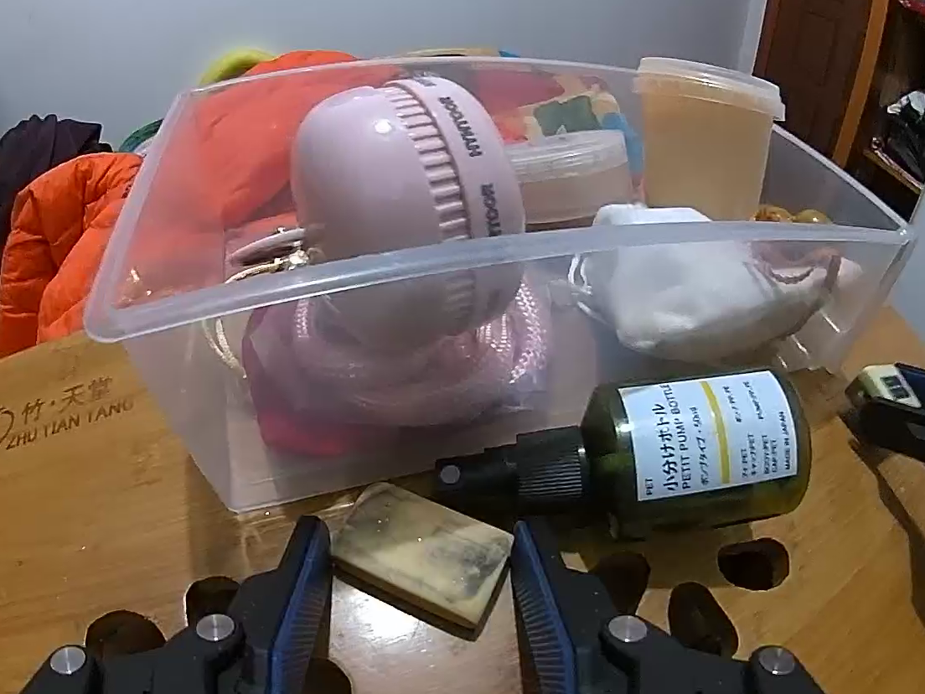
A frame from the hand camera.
Interpolating halfway from the green bottle @ x=710, y=450 toward the soap-like block @ x=398, y=541, is the new point to the left or right of where you started? Left.
For the green bottle @ x=710, y=450 to be kept by the crop, which half of the frame should be trimmed off, left or right? Left.
